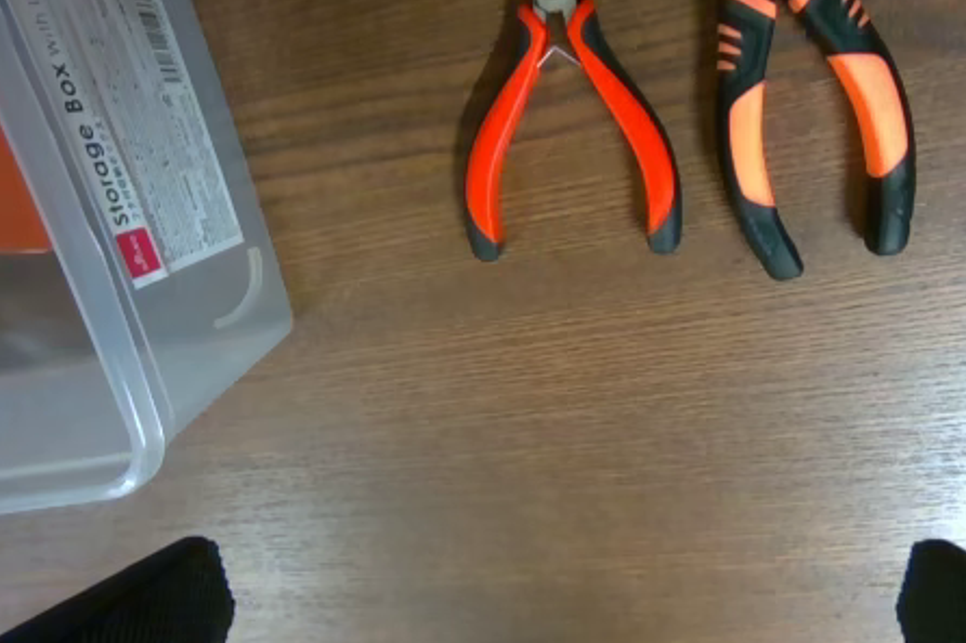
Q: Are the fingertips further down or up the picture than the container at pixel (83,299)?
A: Down
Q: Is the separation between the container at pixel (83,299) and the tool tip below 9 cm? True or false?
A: False
